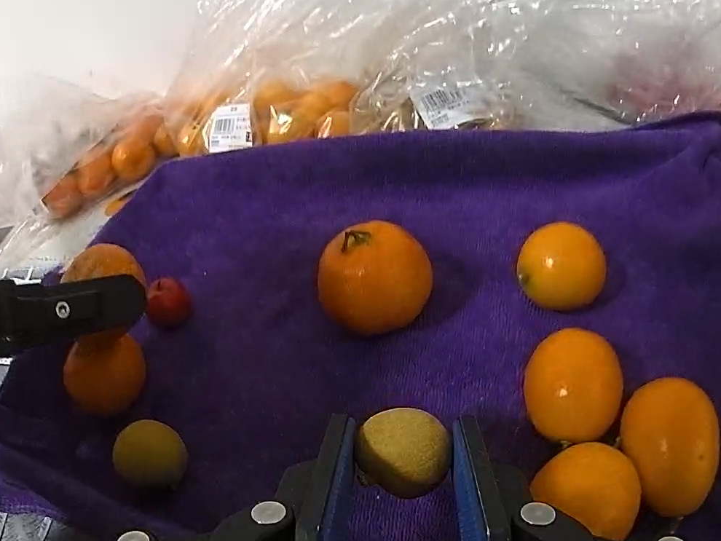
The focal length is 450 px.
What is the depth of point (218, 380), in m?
0.174
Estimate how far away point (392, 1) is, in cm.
24.5
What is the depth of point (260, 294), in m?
0.203
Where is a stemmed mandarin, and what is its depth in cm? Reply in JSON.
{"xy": [374, 277], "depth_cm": 15.6}
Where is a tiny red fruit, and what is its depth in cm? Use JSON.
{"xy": [170, 301], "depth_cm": 19.0}
